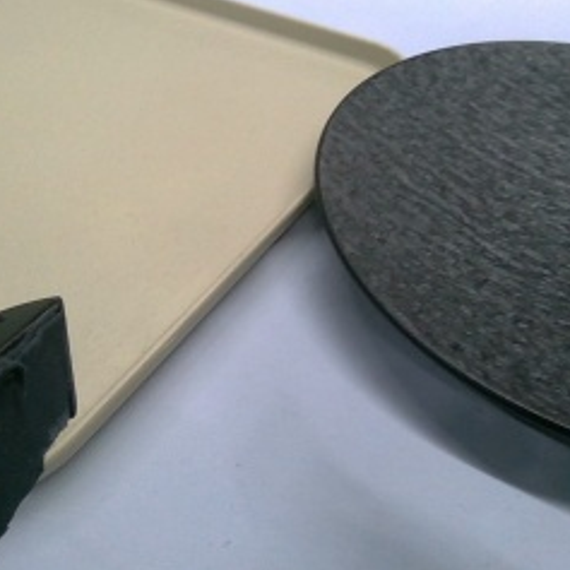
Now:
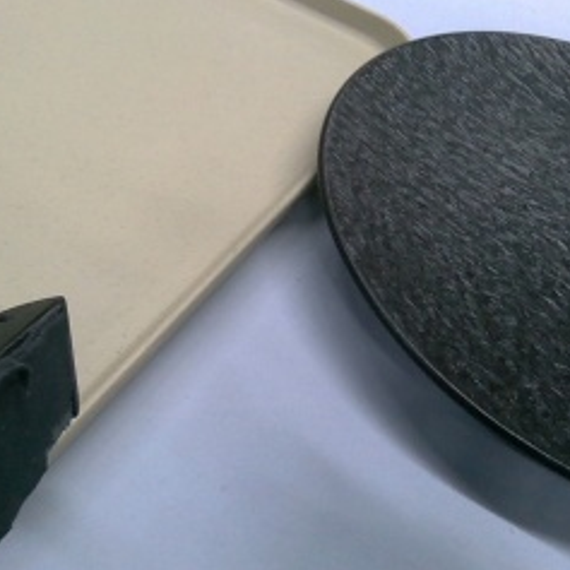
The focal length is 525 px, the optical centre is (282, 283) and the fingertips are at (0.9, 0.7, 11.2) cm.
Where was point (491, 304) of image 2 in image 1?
[491, 288]
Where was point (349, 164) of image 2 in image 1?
[345, 173]
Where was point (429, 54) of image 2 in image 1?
[420, 69]
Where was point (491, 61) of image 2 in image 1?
[483, 69]
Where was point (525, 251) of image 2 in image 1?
[524, 237]
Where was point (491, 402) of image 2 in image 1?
[485, 371]
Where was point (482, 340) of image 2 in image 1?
[480, 318]
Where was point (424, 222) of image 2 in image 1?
[420, 218]
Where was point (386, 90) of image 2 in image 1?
[379, 105]
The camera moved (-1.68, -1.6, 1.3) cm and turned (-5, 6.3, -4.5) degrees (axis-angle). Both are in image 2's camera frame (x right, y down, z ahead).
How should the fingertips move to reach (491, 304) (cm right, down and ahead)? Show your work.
In image 1: (491, 288)
Lens distortion: small
Corrected for the turn = (491, 288) rotated by (5, -6.3, 4.5) degrees = (428, 256)
Parallax in x = 428 - 491 = -63 px
Pixels from centre = 428 - 282 = 146 px
Depth = (focal length * move right - pixels from centre * move ahead) / parallax = (525 * (-1.68) - 146 * 1.3) / (-63) = (-882 - 189.8) / (-63) = -1071.8 / (-63) = 17.0 cm
Right of the camera = (x - centre x) * depth / focal length = (491 - 282) * 17.0 / 525 = 6.8 cm
Down from the camera = (y - centre y) * depth / focal length = (304 - 283) * 17.0 / 525 = 0.7 cm
Offset = (right, down, depth) - fingertips = (6.8, 0.7, 17.0) - (0.9, 0.7, 11.2) = (5.9, 0.0, 5.8) cm
Between the fingers? no
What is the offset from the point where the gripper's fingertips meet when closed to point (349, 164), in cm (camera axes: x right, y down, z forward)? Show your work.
In image 1: (345, 173)
Lens distortion: small
Corrected for the turn = (345, 173) rotated by (5, -6.3, 4.5) degrees = (298, 128)
Parallax in x = 298 - 349 = -51 px
Pixels from centre = 298 - 282 = 16 px
Depth = (focal length * move right - pixels from centre * move ahead) / parallax = (525 * (-1.68) - 16 * 1.3) / (-51) = (-882 - 20.8) / (-51) = -902.8 / (-51) = 17.7 cm
Right of the camera = (x - centre x) * depth / focal length = (349 - 282) * 17.7 / 525 = 2.3 cm
Down from the camera = (y - centre y) * depth / focal length = (164 - 283) * 17.7 / 525 = -4.0 cm
Offset = (right, down, depth) - fingertips = (2.3, -4.0, 17.7) - (0.9, 0.7, 11.2) = (1.4, -4.7, 6.5) cm
Between the fingers? no
